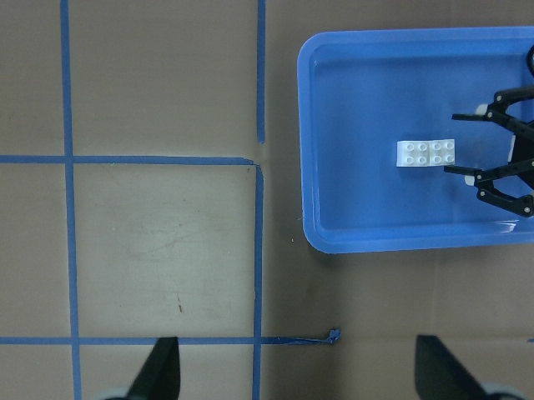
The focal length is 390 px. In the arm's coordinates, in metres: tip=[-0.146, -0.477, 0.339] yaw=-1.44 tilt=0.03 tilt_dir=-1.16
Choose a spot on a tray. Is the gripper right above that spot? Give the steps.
Tray: pixel (377, 87)
Spot straight below the gripper: (270, 219)
Gap right in the picture ≈ 0.138 m
Gap up in the picture ≈ 0.169 m
Picture right, in the arm's axes = (cos(yaw), sin(yaw)) = (cos(-1.44), sin(-1.44)) = (0.130, -0.991)
Picture up, in the arm's axes = (-sin(yaw), cos(yaw)) = (0.991, 0.130)
Move = gap right · picture right + gap up · picture up = 0.138 · (0.130, -0.991) + 0.169 · (0.991, 0.130) = (0.185, -0.115) m
Target = tip + move = (-0.146, -0.477) + (0.185, -0.115) = (0.039, -0.592) m
Distance to move = √(0.185² + (-0.115)²) = 0.218 m
Lined up (within 0.02 m)? 0.218 ≥ 0.02, so no
